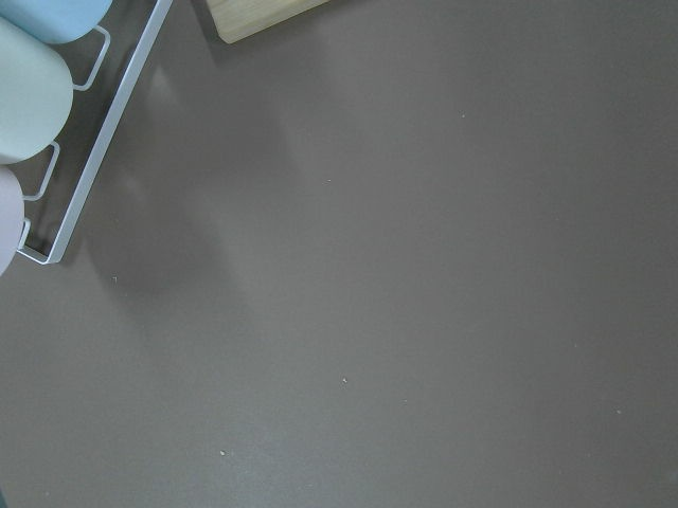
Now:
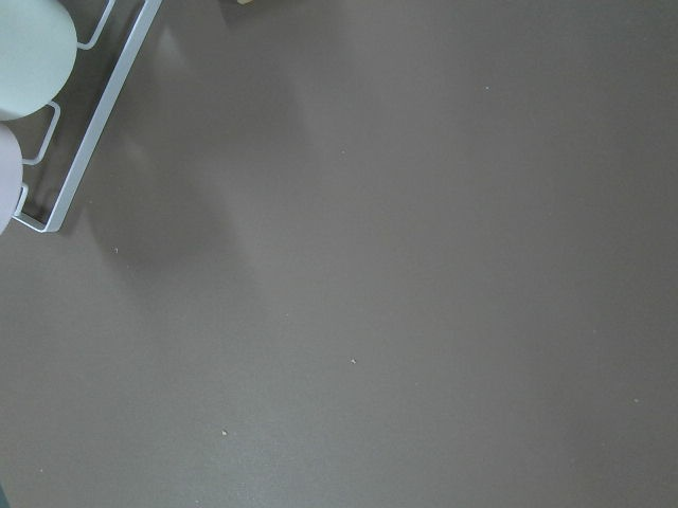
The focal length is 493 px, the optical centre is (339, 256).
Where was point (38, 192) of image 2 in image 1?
[40, 226]
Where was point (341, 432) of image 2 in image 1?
[335, 449]
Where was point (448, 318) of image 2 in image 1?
[434, 335]
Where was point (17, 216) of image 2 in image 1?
[20, 249]
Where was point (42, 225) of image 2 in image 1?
[45, 257]
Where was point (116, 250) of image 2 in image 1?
[114, 278]
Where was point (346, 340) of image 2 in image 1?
[338, 359]
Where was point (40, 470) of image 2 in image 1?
[46, 494]
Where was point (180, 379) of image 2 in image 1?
[179, 401]
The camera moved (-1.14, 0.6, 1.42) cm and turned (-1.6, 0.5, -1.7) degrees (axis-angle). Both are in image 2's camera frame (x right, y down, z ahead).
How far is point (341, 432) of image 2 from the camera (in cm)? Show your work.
Match in image 1: (335, 449)
Lens distortion: small
Without the rotation = (335, 449) rotated by (1.6, -0.5, 1.7) degrees = (325, 433)
Parallax in x = 325 - 341 = -16 px
Pixels from centre = 325 - 339 = -14 px
Depth = (focal length * move right - pixels from centre * move ahead) / parallax = (493 * (-1.14) - (-14) * 1.42) / (-16) = (-562.02 - (-19.88)) / (-16) = -542.14 / (-16) = 33.9 cm
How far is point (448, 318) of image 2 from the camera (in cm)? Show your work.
Match in image 1: (434, 335)
Lens distortion: small
Without the rotation = (434, 335) rotated by (1.6, -0.5, 1.7) degrees = (427, 324)
Parallax in x = 427 - 448 = -21 px
Pixels from centre = 427 - 339 = 88 px
Depth = (focal length * move right - pixels from centre * move ahead) / parallax = (493 * (-1.14) - 88 * 1.42) / (-21) = (-562.02 - 124.96) / (-21) = -686.98 / (-21) = 32.7 cm
